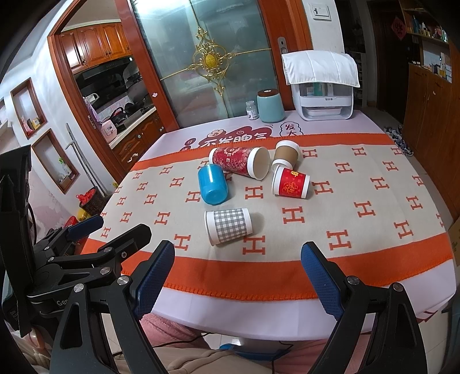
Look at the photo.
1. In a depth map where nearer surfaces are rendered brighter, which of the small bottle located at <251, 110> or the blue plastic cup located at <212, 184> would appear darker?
the small bottle
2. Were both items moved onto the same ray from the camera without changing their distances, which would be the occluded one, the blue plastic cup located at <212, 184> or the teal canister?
the teal canister
